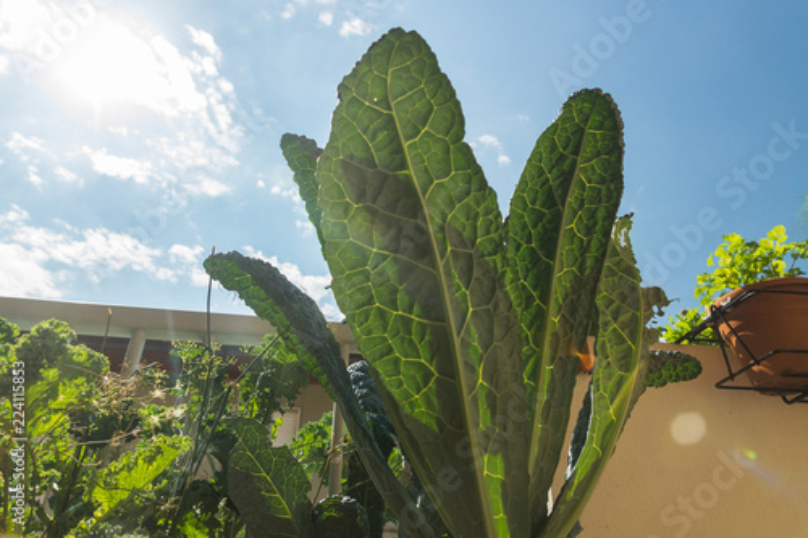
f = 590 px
(1) What's the distance from my viewpoint to the dark green leaf @ (563, 262)? [centimeters] A rough figure will do. Format: JSON
Solution: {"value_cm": 35}
